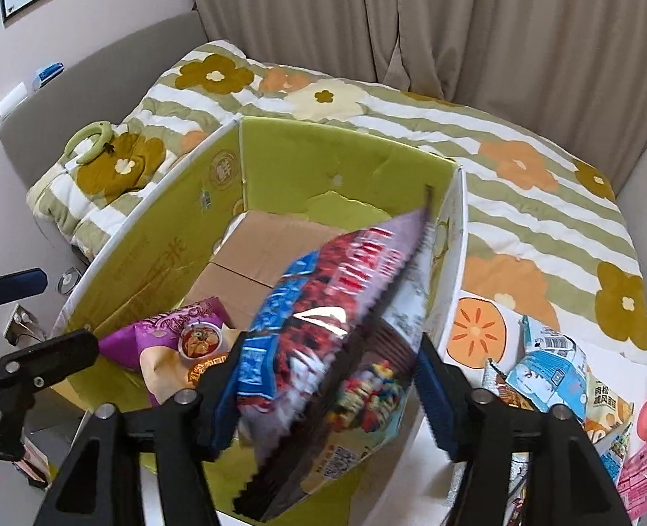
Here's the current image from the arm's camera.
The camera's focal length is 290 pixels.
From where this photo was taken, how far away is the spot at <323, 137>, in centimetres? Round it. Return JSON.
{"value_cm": 28}
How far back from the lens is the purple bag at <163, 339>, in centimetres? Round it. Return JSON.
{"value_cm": 17}
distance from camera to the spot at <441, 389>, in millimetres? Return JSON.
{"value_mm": 77}
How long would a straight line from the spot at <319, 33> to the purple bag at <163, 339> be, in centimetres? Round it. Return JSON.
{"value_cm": 139}
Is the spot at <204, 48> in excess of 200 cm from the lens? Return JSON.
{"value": false}
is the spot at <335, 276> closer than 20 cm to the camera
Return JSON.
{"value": true}
